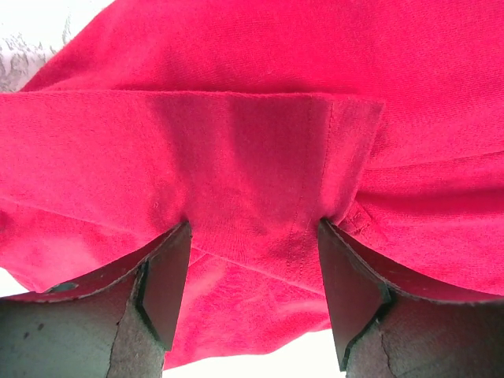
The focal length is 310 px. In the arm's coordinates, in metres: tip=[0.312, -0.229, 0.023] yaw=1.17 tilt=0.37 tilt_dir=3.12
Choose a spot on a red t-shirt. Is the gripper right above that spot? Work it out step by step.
Red t-shirt: pixel (250, 120)
Spot straight below the gripper: (252, 228)
Offset right in the picture ≈ 0.001 m
Offset up in the picture ≈ 0.056 m
Picture right, in the arm's axes = (cos(yaw), sin(yaw)) = (cos(1.17), sin(1.17)) = (0.390, 0.921)
Picture up, in the arm's axes = (-sin(yaw), cos(yaw)) = (-0.921, 0.390)
Move = offset right × picture right + offset up × picture up = 0.001 × (0.390, 0.921) + 0.056 × (-0.921, 0.390) = (-0.051, 0.023) m
Goal = tip + move = (0.312, -0.229) + (-0.051, 0.023) = (0.261, -0.206) m
Distance to move = √((-0.051)² + 0.023²) = 0.056 m
Lined up (within 0.02 m)? 0.056 ≥ 0.02, so no
